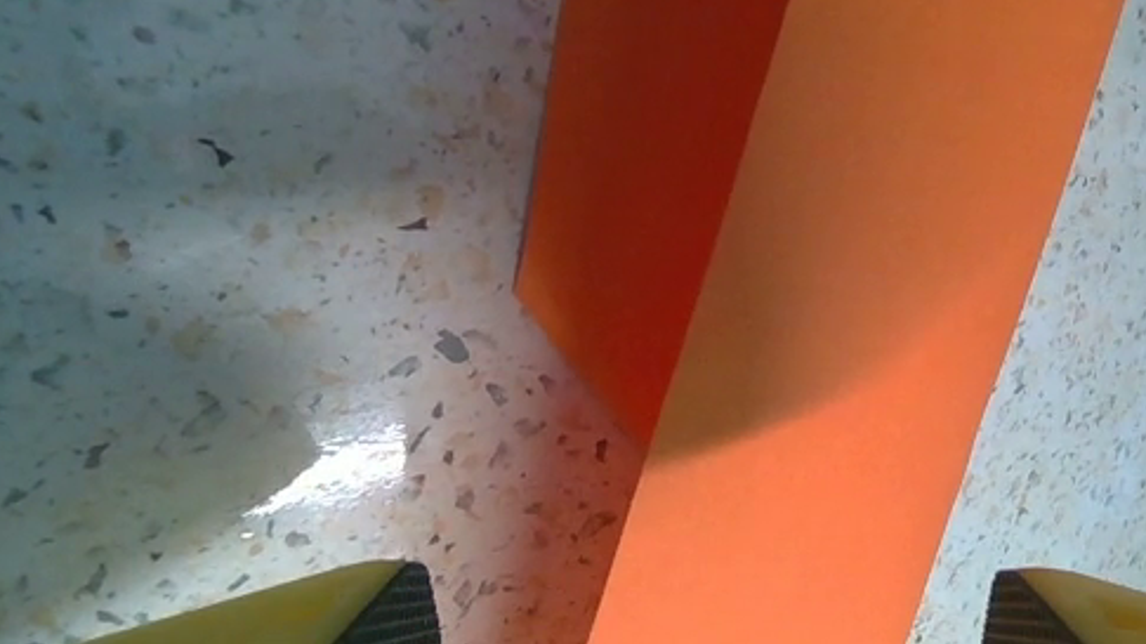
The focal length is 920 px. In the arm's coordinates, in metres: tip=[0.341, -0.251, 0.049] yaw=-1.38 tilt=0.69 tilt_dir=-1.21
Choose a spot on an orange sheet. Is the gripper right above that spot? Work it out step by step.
Orange sheet: pixel (817, 116)
Spot straight below the gripper: (649, 553)
Error right in the picture ≈ 0.019 m
Error up in the picture ≈ 0.046 m
Picture right, in the arm's axes = (cos(yaw), sin(yaw)) = (cos(-1.38), sin(-1.38)) = (0.190, -0.982)
Picture up, in the arm's axes = (-sin(yaw), cos(yaw)) = (0.982, 0.190)
Move = error right × picture right + error up × picture up = 0.019 × (0.190, -0.982) + 0.046 × (0.982, 0.190) = (0.049, -0.010) m
Target = tip + move = (0.341, -0.251) + (0.049, -0.010) = (0.390, -0.261) m
Distance to move = √(0.049² + (-0.010)²) = 0.050 m
Lined up (within 0.02 m)? 0.050 ≥ 0.02, so no
